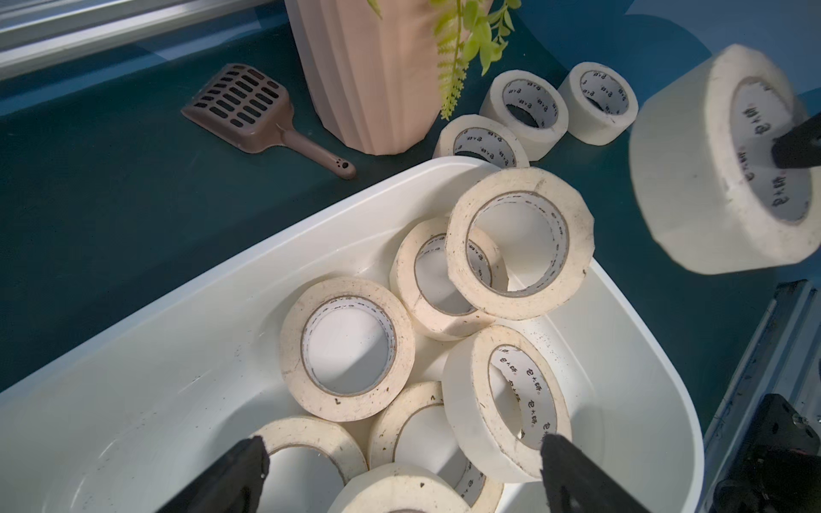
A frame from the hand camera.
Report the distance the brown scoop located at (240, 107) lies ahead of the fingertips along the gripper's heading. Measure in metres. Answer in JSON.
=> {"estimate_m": 0.273}
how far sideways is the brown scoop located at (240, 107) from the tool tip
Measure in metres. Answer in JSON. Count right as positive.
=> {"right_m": -0.171}
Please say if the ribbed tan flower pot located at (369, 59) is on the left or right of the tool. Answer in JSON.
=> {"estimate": "left"}
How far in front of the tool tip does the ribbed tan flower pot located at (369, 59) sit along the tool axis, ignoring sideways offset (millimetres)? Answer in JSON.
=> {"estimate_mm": 206}
